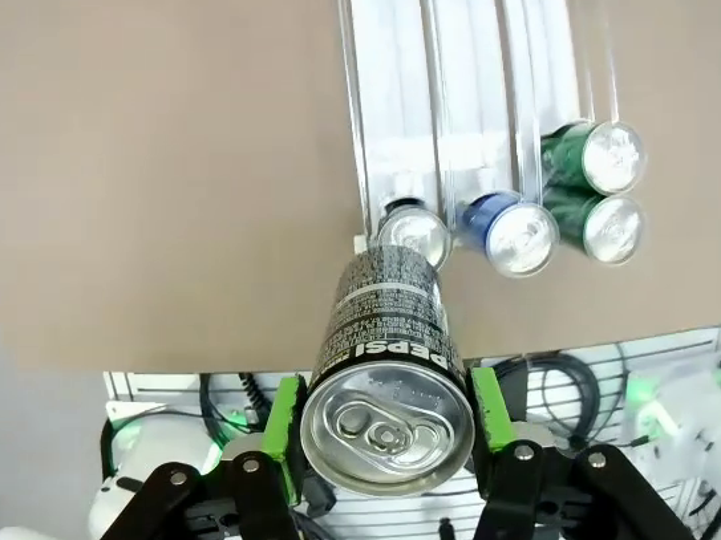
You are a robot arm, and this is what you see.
Give me the range from the camera to the rack near (464,90). I need it in mm. No need to be exact. Format: JSON
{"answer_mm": 423}

Does the can near (387,382) appear deeper in the image than point (570,519)? Format: JSON
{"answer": true}

Please give distance of the can near (387,382) from the rack near (464,90). I need it in mm. No need to be exact. Format: JSON
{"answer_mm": 368}

If I'm looking through this camera, how far away is point (485,434), in mm? No need to be exact. Format: JSON
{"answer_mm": 112}

I wonder if point (594,178) is further away from the camera than point (134,190). Format: JSON
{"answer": false}

Could you estimate how far point (41,342) is from the camera, in mm? No need to be exact. Format: JSON
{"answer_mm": 520}

Please report the distance between the lens and point (194,15). I need it in mm. No need to be exact. Format: JSON
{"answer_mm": 416}

